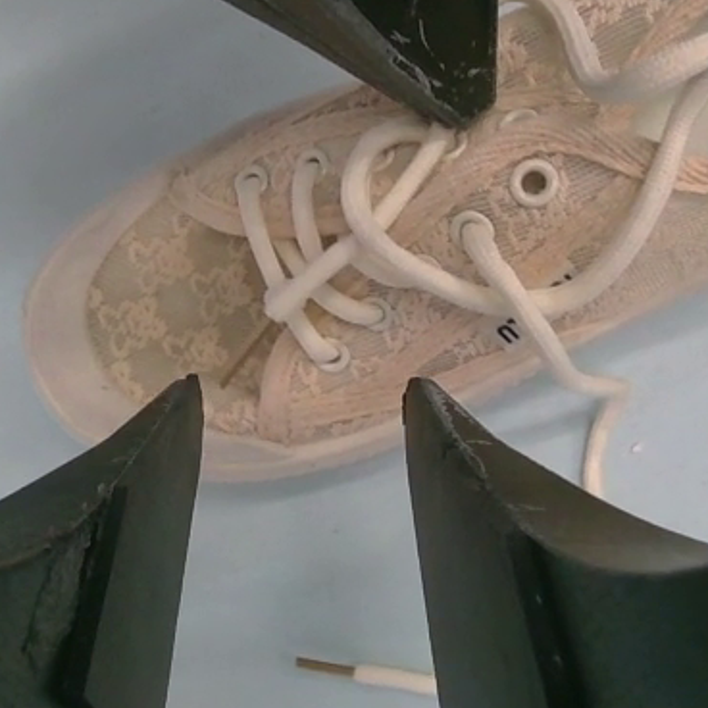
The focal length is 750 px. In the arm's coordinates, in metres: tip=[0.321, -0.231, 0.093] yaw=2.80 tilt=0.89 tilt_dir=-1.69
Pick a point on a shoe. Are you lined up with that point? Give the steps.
Shoe: pixel (418, 252)
Spot straight below the gripper: (340, 385)
Gap right in the picture ≈ 0.021 m
Gap up in the picture ≈ 0.031 m
Picture right, in the arm's axes = (cos(yaw), sin(yaw)) = (cos(2.80), sin(2.80)) = (-0.942, 0.335)
Picture up, in the arm's axes = (-sin(yaw), cos(yaw)) = (-0.335, -0.942)
Move = gap right × picture right + gap up × picture up = 0.021 × (-0.942, 0.335) + 0.031 × (-0.335, -0.942) = (-0.030, -0.022) m
Target = tip + move = (0.321, -0.231) + (-0.030, -0.022) = (0.291, -0.253) m
Distance to move = √((-0.030)² + (-0.022)²) = 0.037 m
Lined up (within 0.02 m)? 0.037 ≥ 0.02, so no
